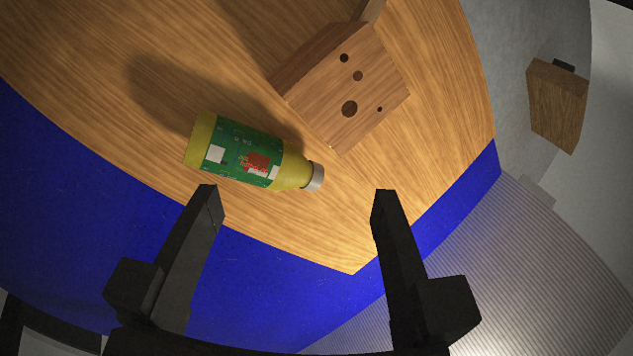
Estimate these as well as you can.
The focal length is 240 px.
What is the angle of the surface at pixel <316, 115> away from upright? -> ~90°
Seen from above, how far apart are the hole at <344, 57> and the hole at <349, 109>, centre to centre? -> ~4 centimetres
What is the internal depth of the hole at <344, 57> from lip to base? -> ~1 centimetre
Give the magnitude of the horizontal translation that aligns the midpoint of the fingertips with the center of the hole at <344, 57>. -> ~8 centimetres
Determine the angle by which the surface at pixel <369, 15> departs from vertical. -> ~89°
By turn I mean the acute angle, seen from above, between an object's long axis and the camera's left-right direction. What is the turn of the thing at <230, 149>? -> ~32°
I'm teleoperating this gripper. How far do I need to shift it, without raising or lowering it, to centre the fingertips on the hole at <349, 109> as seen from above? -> ~6 centimetres
